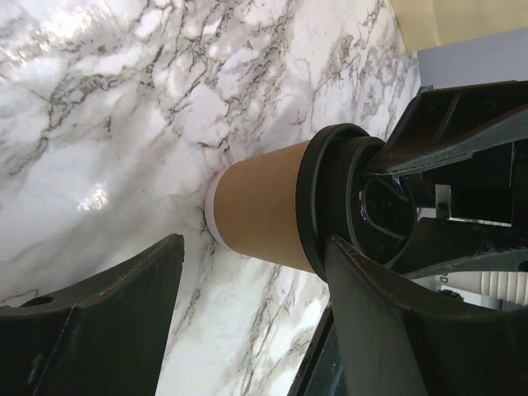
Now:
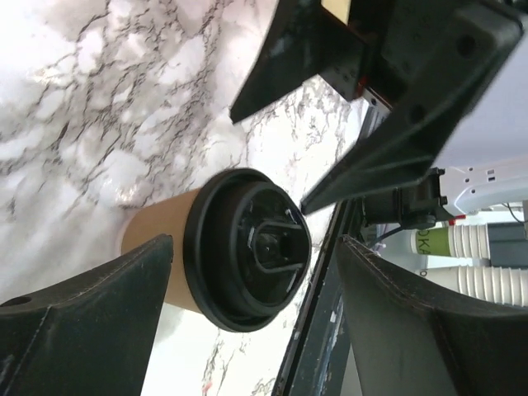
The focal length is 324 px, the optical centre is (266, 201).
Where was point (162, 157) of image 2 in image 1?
[239, 100]
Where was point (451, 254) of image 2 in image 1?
hidden
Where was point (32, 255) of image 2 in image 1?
[122, 177]
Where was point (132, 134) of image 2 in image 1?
[216, 70]
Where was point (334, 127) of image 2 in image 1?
[388, 101]
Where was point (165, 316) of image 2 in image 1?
[226, 261]
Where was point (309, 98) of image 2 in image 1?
[371, 66]
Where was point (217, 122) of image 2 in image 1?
[290, 74]
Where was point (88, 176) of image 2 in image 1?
[175, 107]
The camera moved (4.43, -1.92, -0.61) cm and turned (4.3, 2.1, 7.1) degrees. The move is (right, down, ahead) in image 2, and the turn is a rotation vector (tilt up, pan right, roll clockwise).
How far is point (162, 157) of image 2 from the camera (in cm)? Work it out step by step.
Match in image 1: (239, 100)
Lens distortion: small
With the camera's turn undone = (239, 100) rotated by (-4.3, -2.1, -7.1) degrees = (217, 130)
Disparity in x = 217 − 162 = 55 px
Pixels from centre = 217 − 266 = -49 px
Depth = (focal length × move right − pixels from centre × move ahead) ÷ disparity = (324 × 4.43 − (-49) × (-0.61)) ÷ 55 = (1435.32 − 29.89) ÷ 55 = 1405.43 ÷ 55 = 25.6 cm
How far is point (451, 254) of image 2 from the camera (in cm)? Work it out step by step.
Match in image 1: hidden, so can't triangulate
Depth by eye ≈ 82.6 cm
